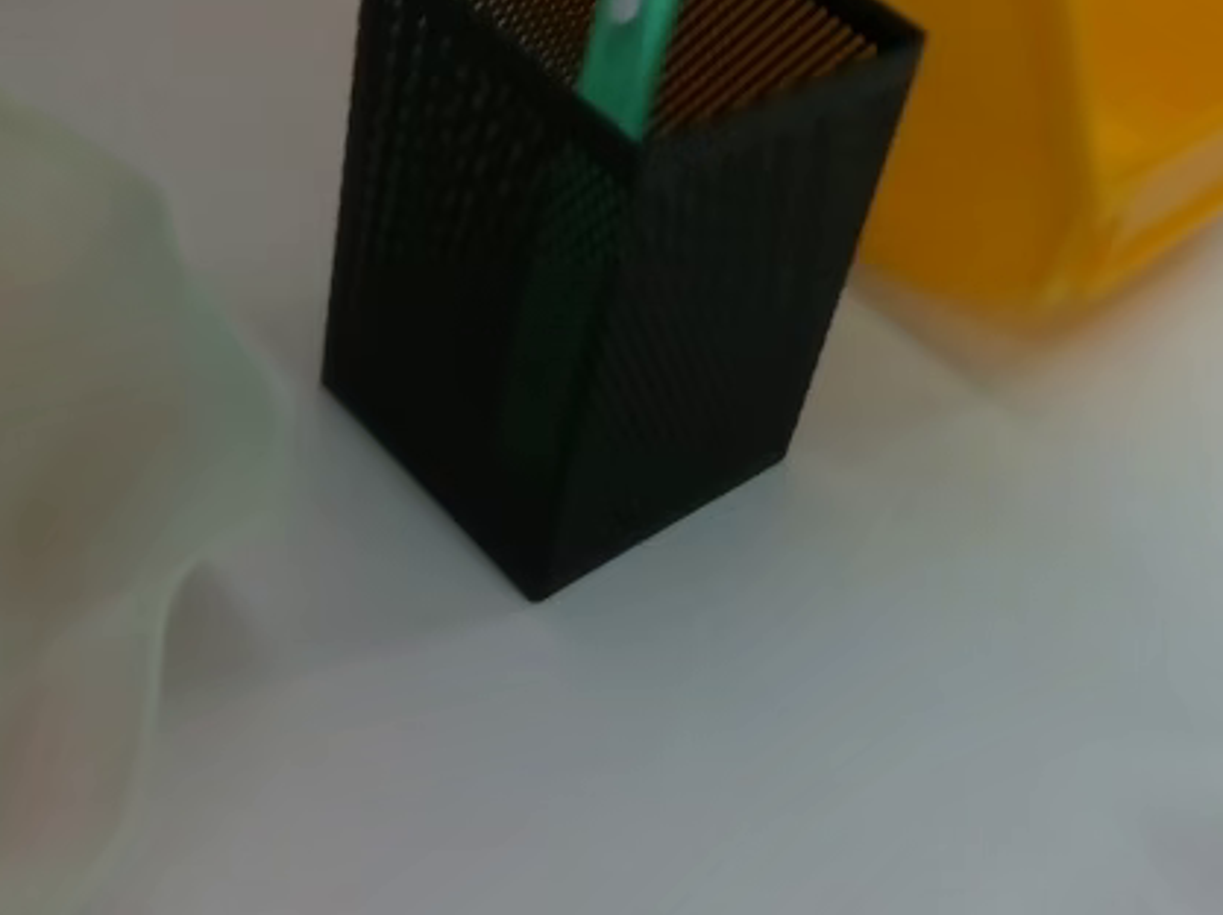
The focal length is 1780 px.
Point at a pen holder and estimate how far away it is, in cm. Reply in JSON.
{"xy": [582, 312], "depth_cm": 29.2}
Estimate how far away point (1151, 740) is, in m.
0.342
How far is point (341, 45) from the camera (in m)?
0.457
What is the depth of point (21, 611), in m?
0.301
